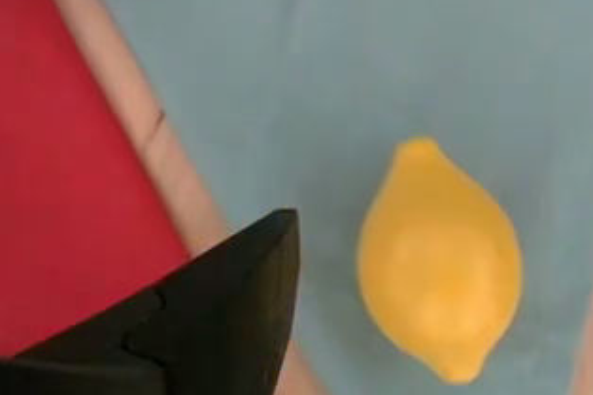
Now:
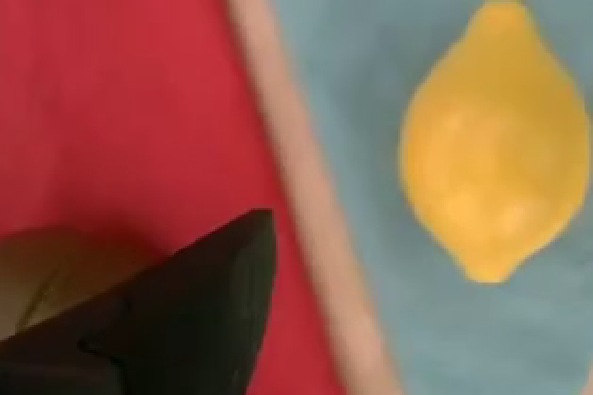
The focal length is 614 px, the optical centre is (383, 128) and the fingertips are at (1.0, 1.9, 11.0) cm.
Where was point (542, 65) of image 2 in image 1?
[461, 180]
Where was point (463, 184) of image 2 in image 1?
[426, 293]
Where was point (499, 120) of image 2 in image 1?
[441, 230]
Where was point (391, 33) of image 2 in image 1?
[319, 185]
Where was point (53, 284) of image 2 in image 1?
out of view
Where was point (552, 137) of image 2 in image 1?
[486, 235]
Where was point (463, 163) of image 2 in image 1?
[421, 275]
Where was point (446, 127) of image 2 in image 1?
[398, 247]
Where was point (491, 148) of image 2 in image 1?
[441, 255]
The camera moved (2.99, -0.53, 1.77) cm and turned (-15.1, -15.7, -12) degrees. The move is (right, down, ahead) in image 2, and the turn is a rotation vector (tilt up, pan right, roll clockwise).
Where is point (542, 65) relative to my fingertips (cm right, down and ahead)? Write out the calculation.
Match in image 1: (461, 180)
Lens distortion: small
Corrected for the turn = (461, 180) rotated by (15.1, 15.7, 12) degrees = (648, 50)
Shift in x = 648 - 542 = 106 px
Pixels from centre = 648 - 383 = 265 px
Depth = (focal length * move right - pixels from centre * move ahead) / shift = (614 * 2.99 - 265 * 1.77) / 106 = (1835.86 - 469.05) / 106 = 1366.81 / 106 = 12.9 cm
Right of the camera = (x - centre x) * depth / focal length = (542 - 383) * 12.9 / 614 = 3.3 cm
Down from the camera = (y - centre y) * depth / focal length = (65 - 128) * 12.9 / 614 = -1.3 cm
Offset = (right, down, depth) - fingertips = (3.3, -1.3, 12.9) - (1.0, 1.9, 11.0) = (2.3, -3.2, 1.9) cm
Is that point where the fingertips would close? no
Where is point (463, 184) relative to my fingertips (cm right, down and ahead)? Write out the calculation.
Match in image 1: (426, 293)
Lens distortion: small
Corrected for the turn = (426, 293) rotated by (15.1, 15.7, 12) degrees = (578, 155)
Shift in x = 578 - 463 = 115 px
Pixels from centre = 578 - 383 = 195 px
Depth = (focal length * move right - pixels from centre * move ahead) / shift = (614 * 2.99 - 195 * 1.77) / 115 = (1835.86 - 345.15) / 115 = 1490.71 / 115 = 13.0 cm
Right of the camera = (x - centre x) * depth / focal length = (463 - 383) * 13.0 / 614 = 1.7 cm
Down from the camera = (y - centre y) * depth / focal length = (184 - 128) * 13.0 / 614 = 1.2 cm
Offset = (right, down, depth) - fingertips = (1.7, 1.2, 13.0) - (1.0, 1.9, 11.0) = (0.7, -0.7, 2.0) cm
Is that point where the fingertips would close? no
